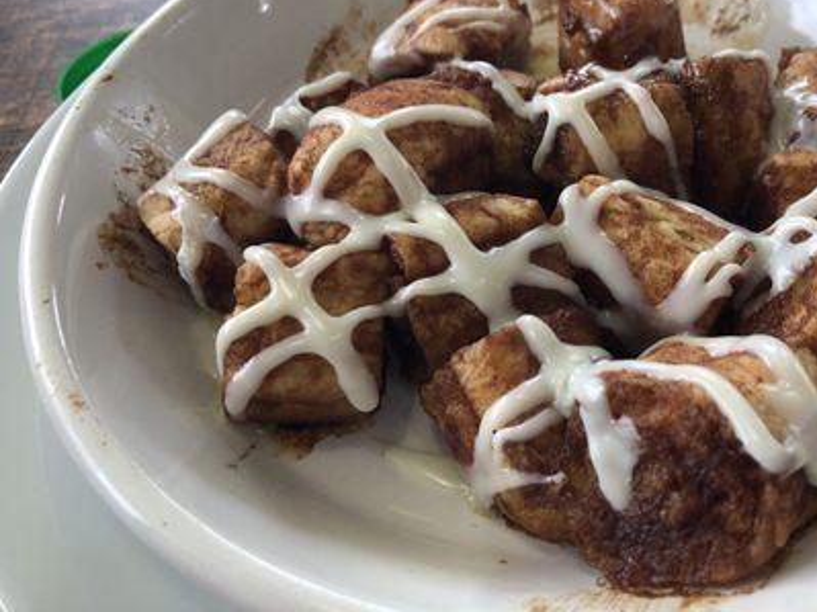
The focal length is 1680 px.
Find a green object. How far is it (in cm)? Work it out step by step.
Pixel: (87, 62)
Opposite edges: (58, 91), (130, 29)
Apparent span = √((130 − 58)² + (91 − 29)²) = 95 px
Actual span ≈ 2.0 cm
Depth = focal length × actual span ÷ apparent span = 1680 × 2.0 ÷ 95 = 35.4 cm
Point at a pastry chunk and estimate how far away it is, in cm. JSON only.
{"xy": [697, 475], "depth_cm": 23.7}
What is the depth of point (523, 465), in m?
0.253
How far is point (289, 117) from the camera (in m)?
0.311
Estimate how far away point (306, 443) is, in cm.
27.5
